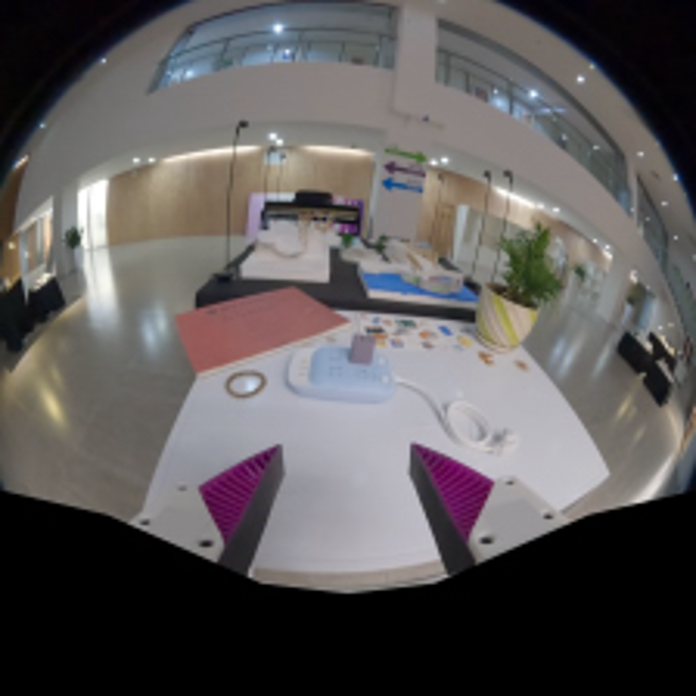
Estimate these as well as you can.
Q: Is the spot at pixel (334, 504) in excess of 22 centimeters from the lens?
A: Yes
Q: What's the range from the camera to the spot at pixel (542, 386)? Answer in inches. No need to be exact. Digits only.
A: 21
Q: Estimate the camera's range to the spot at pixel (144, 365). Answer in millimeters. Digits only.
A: 1551
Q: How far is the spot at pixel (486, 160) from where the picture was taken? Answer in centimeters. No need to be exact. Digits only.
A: 286
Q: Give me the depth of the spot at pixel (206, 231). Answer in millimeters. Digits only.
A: 4897
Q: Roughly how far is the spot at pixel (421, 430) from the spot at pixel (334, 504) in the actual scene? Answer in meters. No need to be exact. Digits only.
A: 0.19
